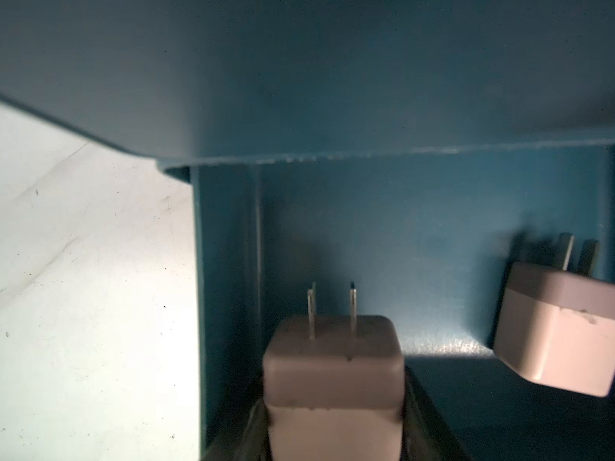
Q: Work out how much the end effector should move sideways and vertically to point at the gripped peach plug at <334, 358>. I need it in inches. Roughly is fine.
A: 0 inches to the right; 1 inch up.
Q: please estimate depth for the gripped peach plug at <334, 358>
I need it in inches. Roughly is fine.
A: 3 inches.
